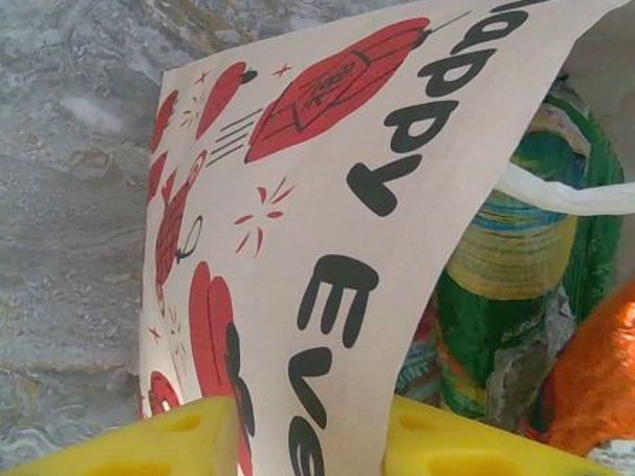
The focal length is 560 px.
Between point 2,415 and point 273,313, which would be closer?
point 273,313

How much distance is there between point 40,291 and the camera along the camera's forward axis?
0.922 feet

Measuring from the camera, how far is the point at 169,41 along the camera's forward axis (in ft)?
1.027

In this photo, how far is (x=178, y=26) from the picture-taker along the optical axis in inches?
12.41

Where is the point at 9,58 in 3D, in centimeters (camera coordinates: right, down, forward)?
(-15.5, -9.0, 26.8)

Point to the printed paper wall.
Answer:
(310,199)

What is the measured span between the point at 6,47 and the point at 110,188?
0.285 ft

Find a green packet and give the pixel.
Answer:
(523, 284)

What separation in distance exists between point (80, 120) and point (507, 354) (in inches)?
9.42

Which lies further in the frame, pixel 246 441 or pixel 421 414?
pixel 246 441

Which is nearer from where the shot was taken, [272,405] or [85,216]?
[272,405]

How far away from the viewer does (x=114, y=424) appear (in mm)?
306

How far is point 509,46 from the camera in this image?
0.286ft

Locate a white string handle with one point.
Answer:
[622, 193]

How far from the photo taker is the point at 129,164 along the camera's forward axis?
0.304 meters

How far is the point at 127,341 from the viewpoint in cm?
30.7

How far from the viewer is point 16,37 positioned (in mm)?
269

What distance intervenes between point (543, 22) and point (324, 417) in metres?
0.070

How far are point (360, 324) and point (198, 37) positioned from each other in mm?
287

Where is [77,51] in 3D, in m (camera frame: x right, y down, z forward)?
(-0.128, -0.099, 0.285)
